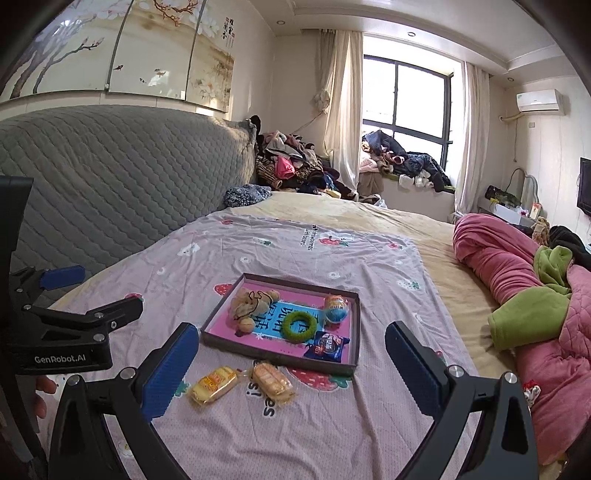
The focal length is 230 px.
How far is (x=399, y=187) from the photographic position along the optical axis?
2.560 m

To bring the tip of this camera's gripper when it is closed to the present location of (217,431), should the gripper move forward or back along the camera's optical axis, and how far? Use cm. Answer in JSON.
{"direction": "forward", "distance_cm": 11.1}

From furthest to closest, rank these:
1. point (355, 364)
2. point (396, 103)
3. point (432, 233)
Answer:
point (396, 103) > point (432, 233) > point (355, 364)

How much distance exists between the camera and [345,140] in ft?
7.502

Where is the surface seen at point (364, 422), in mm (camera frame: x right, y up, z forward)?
(108, -251, 267)

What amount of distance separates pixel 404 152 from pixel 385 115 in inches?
28.99

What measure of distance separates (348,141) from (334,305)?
2.392 meters

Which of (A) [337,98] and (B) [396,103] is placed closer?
(A) [337,98]

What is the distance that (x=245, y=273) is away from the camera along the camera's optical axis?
593 mm

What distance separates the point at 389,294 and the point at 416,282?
0.141 meters

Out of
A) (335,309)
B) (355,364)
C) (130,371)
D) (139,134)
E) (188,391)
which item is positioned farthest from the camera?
(139,134)

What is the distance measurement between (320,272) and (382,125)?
321.4cm

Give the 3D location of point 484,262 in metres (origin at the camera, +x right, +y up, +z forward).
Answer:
(0.723, -0.017, 0.632)

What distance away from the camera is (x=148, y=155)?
724mm

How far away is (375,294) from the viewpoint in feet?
1.907

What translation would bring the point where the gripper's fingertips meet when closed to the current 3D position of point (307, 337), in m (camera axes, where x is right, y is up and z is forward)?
(0.026, -0.120, 0.300)

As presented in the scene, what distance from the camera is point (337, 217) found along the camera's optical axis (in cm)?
125.6

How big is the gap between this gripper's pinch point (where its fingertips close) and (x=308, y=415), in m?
0.253

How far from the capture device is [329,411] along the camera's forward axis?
29.0cm

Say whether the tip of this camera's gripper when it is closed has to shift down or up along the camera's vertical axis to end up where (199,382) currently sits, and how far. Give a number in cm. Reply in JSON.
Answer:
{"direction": "down", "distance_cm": 15.9}

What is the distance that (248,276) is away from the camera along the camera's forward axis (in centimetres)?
59.4

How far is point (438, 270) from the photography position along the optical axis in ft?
2.445

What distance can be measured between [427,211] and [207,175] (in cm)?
266.0

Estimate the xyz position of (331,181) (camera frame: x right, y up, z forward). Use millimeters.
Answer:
(363, 742, 2093)

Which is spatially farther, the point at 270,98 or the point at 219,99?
the point at 270,98

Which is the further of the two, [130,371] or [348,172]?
[348,172]

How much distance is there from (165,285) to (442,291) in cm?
83.6
